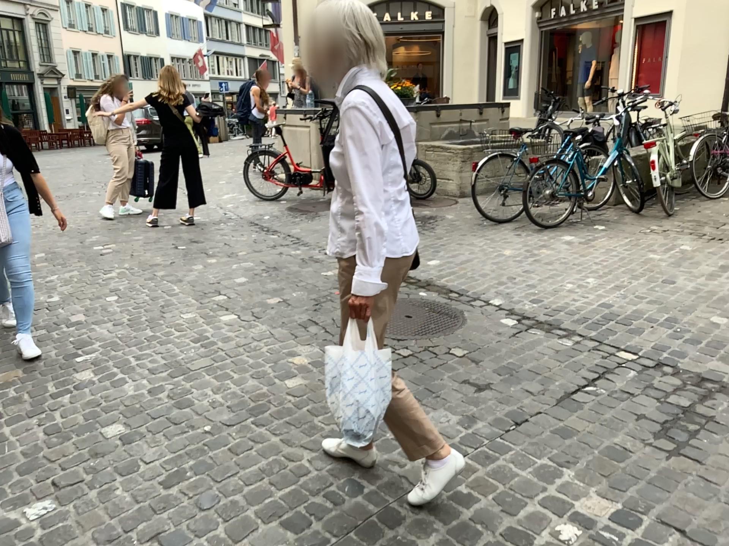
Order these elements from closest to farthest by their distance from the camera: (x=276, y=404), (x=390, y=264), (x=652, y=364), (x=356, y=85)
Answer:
1. (x=356, y=85)
2. (x=390, y=264)
3. (x=276, y=404)
4. (x=652, y=364)

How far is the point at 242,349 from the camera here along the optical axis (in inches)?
133

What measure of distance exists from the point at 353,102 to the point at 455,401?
1.56 metres

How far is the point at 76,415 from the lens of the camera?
278cm

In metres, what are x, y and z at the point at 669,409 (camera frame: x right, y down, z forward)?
(1.37, 0.60, 2.68)

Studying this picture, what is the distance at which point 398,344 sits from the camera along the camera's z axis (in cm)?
341

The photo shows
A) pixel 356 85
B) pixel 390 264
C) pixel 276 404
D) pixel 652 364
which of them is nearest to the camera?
pixel 356 85

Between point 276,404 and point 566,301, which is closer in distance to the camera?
point 276,404

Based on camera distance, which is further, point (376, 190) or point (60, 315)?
point (60, 315)

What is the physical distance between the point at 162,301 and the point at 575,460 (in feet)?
9.72

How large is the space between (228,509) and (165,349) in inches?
59.6

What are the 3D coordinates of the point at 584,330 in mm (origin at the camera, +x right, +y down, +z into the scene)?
(1325, 333, 3580)

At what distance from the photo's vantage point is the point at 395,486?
215cm

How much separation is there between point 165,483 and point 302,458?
511 mm

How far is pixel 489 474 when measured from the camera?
2211 mm

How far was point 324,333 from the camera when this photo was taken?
3621 mm

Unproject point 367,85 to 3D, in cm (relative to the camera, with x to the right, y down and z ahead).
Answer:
(3, -54, 174)

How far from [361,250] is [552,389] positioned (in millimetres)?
1533

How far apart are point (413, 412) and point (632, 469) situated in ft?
3.02

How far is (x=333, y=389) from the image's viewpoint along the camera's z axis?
1.79m

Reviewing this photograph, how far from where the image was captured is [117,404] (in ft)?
9.34

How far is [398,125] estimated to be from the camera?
1808 mm

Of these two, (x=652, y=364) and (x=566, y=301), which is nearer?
(x=652, y=364)
